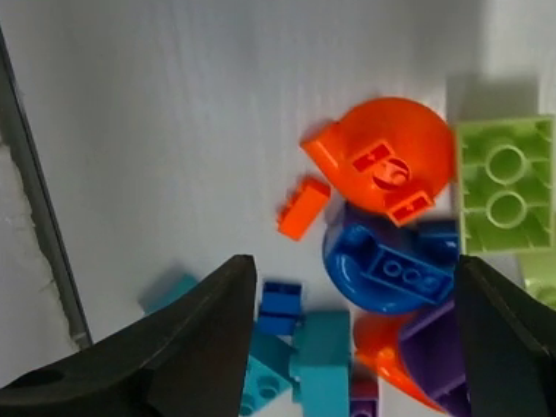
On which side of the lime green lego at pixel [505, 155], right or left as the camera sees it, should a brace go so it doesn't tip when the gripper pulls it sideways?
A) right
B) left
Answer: B
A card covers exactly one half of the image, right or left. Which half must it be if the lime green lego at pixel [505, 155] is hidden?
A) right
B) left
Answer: A
